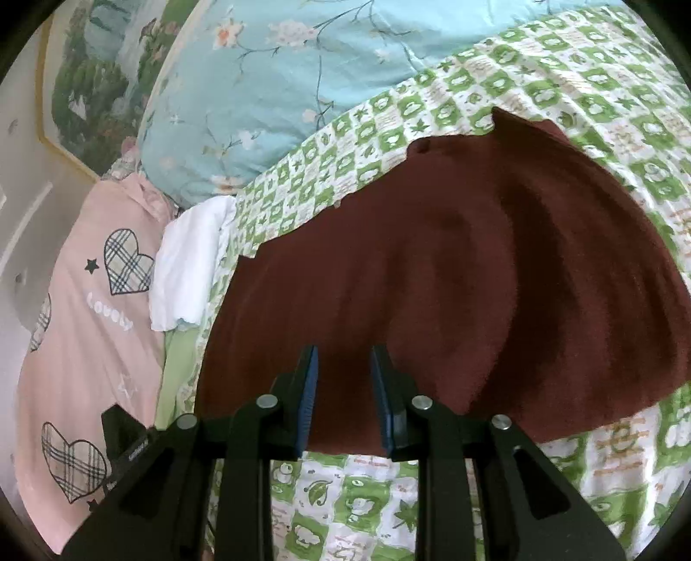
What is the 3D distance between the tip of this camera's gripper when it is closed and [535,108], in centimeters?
27.4

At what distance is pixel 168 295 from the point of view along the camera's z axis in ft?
1.945

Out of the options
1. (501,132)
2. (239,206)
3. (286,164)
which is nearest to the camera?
(501,132)

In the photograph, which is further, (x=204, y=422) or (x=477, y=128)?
(x=477, y=128)

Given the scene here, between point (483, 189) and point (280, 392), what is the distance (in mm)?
180

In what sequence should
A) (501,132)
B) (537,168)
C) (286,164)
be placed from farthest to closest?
(286,164) → (501,132) → (537,168)

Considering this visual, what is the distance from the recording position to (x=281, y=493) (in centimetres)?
17.0

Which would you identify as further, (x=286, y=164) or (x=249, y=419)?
(x=286, y=164)

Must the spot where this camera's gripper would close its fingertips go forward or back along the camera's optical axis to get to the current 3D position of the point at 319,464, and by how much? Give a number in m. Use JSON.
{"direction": "forward", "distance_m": 0.042}

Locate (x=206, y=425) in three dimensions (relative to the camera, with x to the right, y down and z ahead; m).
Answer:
(-0.044, 0.046, 0.069)

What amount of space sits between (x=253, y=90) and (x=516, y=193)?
0.457m

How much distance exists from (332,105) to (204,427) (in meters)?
0.474

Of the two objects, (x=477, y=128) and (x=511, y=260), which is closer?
(x=511, y=260)

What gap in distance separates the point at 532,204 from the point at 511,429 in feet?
0.441

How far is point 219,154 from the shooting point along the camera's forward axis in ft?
1.641

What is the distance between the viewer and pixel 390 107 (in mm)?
317

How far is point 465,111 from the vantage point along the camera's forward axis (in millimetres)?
228

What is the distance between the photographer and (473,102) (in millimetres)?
219

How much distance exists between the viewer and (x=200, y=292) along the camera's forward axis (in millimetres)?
508

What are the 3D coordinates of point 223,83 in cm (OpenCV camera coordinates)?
(-22.2, -37.3, 34.9)

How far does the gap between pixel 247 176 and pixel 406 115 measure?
40.3 centimetres

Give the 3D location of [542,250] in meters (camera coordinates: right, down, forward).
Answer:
(0.110, -0.019, 0.115)

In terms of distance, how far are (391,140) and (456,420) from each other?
0.325 metres

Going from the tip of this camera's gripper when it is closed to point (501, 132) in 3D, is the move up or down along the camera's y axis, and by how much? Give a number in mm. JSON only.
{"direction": "up", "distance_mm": 169}

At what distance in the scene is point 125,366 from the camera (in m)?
0.466

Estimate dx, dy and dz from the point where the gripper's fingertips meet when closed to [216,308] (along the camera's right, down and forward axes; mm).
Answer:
(-242, 10, 336)

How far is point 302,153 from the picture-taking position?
0.446 metres
